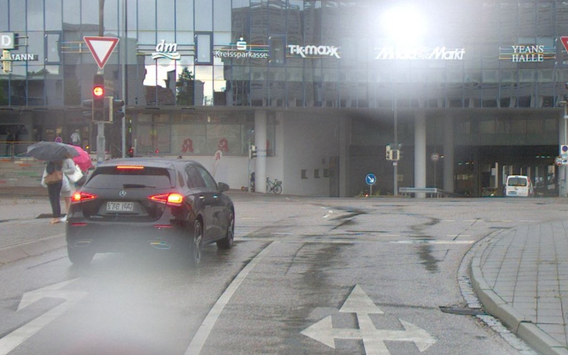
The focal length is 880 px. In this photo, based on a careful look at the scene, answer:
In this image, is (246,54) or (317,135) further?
(317,135)

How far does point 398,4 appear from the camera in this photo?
5895 cm

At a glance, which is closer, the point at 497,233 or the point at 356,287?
the point at 356,287

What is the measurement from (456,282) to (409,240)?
4.90m

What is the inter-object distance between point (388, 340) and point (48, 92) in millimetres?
15582

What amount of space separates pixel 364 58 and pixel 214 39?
33.1ft

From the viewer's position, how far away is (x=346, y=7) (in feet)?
193

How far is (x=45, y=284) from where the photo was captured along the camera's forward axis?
1018 centimetres

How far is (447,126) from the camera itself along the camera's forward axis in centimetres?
6934

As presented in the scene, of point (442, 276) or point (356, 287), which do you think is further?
point (442, 276)

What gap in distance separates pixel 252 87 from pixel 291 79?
2.64 m

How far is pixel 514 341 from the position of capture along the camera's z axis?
308 inches

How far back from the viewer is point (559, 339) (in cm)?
755

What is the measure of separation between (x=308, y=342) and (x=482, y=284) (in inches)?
152

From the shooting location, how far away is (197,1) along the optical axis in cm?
5703

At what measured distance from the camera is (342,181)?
73063 millimetres

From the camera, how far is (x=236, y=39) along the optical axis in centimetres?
5768

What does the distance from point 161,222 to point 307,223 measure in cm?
915

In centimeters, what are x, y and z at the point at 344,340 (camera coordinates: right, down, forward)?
(51, 131, 748)

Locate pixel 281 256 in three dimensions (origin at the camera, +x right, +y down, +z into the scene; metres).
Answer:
(-0.04, 1.16, 13.73)

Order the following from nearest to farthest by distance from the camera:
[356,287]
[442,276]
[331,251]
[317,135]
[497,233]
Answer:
[356,287]
[442,276]
[331,251]
[497,233]
[317,135]

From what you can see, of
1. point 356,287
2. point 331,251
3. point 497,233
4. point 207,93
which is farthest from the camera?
point 207,93

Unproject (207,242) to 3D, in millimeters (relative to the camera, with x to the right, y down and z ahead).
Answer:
(-1066, 864, 12387)
